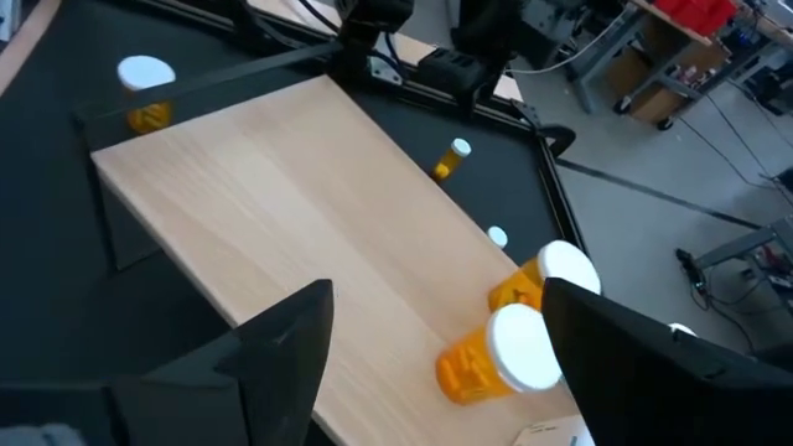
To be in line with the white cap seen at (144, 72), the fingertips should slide 246 mm left.
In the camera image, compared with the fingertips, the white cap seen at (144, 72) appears higher.
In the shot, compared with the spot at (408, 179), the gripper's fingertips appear lower.
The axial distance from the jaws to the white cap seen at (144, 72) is 298 mm.
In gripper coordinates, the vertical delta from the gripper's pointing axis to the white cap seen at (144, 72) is 59 mm up.
